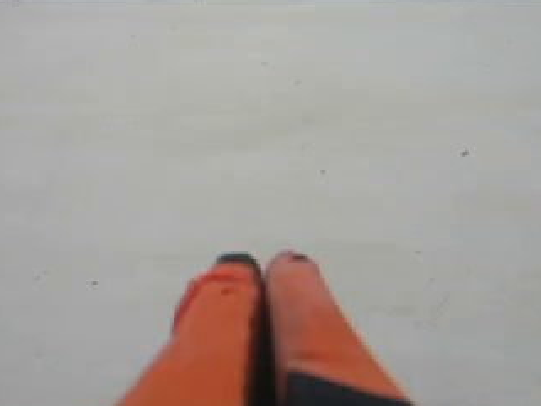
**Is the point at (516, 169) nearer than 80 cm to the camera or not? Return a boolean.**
true

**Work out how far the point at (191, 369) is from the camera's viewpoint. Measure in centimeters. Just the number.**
8.7

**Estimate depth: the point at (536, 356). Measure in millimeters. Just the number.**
369

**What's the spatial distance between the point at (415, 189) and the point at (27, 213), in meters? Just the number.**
0.213

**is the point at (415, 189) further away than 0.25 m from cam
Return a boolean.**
true

